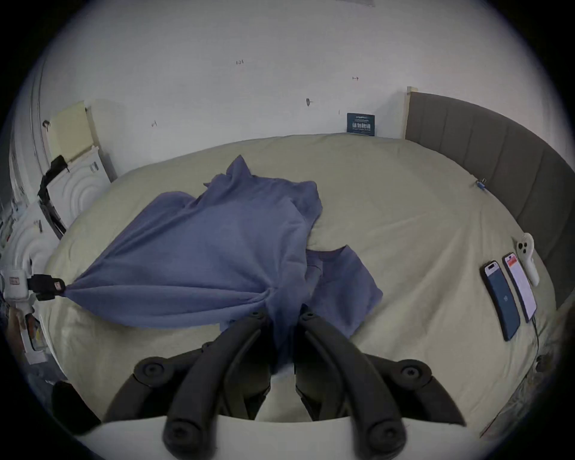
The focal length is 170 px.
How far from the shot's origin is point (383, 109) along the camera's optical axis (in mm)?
722

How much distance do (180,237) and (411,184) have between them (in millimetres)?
494

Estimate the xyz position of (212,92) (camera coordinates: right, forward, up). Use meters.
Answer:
(-0.407, 0.662, 0.748)

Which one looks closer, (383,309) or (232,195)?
(383,309)

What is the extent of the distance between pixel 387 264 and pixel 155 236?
365mm

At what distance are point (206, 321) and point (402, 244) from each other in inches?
10.83

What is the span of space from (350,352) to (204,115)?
110.1 cm

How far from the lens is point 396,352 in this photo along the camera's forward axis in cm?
12.0

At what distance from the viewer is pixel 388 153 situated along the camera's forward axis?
494 millimetres

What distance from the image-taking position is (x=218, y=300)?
0.16m

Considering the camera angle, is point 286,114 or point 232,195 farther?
point 286,114

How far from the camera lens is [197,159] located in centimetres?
66.8

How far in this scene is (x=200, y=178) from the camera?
0.46 meters

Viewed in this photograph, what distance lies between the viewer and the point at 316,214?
0.27 metres

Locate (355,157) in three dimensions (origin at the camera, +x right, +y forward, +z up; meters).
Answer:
(0.207, 0.466, 0.222)

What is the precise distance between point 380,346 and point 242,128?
3.382 ft

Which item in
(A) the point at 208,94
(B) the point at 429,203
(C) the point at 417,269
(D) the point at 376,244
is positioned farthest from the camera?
(A) the point at 208,94

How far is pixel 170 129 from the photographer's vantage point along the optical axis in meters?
0.77

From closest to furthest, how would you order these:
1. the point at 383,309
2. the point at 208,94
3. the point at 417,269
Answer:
the point at 383,309
the point at 417,269
the point at 208,94

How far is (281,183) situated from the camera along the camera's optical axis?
0.33 meters

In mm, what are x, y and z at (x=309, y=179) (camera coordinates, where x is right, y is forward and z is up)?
(49, 377, 117)

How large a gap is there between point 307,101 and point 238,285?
94.1 cm

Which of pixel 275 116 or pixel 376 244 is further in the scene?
pixel 275 116
